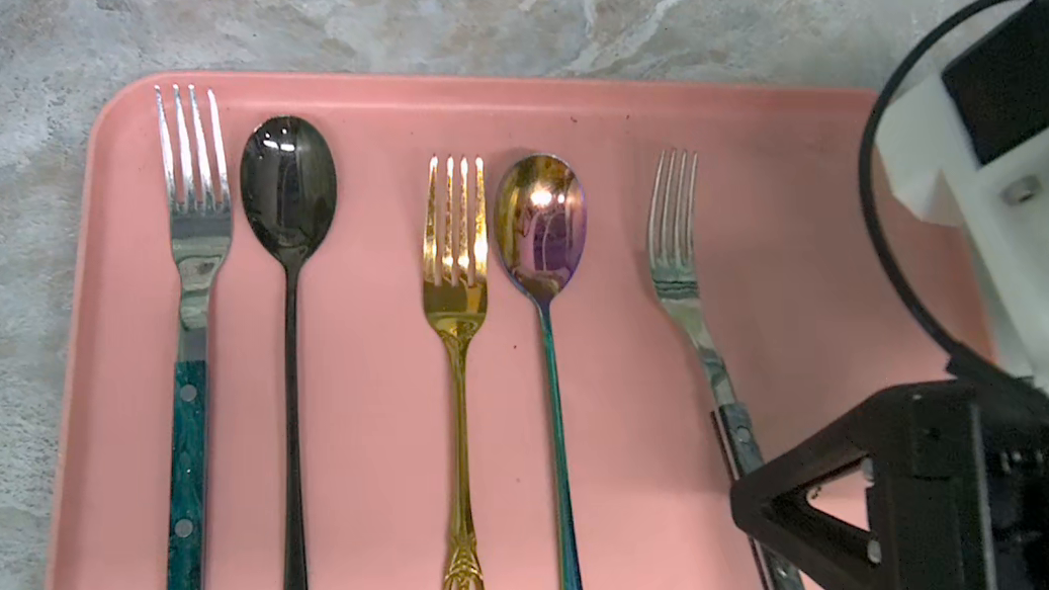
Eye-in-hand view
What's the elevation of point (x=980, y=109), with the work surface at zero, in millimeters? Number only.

135

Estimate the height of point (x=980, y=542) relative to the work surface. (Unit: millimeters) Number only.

127

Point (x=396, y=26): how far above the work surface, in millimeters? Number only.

0

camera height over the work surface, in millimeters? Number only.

265

